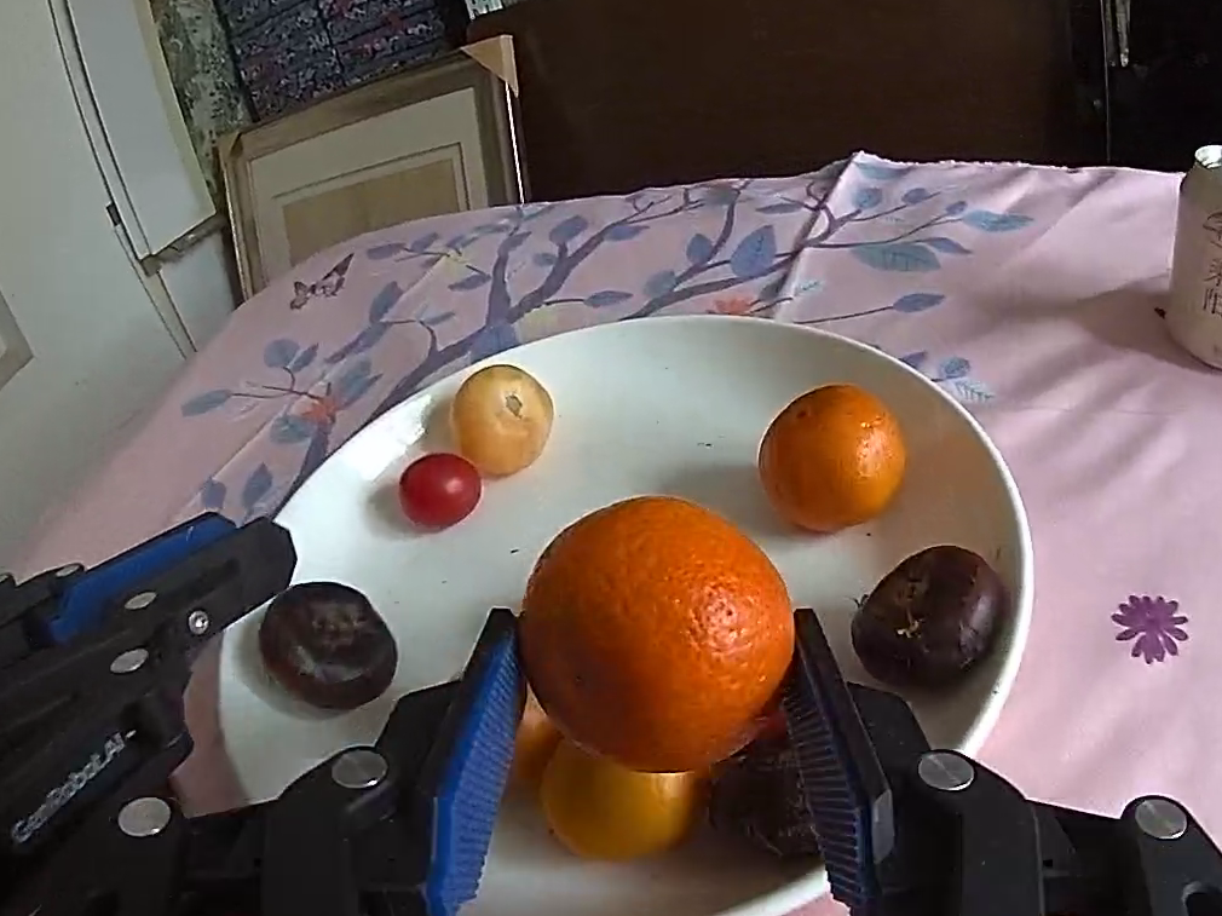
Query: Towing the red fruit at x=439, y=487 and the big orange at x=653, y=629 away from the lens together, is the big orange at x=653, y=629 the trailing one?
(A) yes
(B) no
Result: (A) yes
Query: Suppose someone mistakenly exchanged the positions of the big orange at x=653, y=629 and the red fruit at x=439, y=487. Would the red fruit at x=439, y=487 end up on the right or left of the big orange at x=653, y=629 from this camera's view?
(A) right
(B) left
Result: (A) right
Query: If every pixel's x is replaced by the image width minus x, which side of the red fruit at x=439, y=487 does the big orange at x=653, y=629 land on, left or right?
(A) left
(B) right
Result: (A) left
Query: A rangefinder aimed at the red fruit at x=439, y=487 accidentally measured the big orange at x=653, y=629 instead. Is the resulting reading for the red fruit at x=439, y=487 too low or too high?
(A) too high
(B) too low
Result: (B) too low
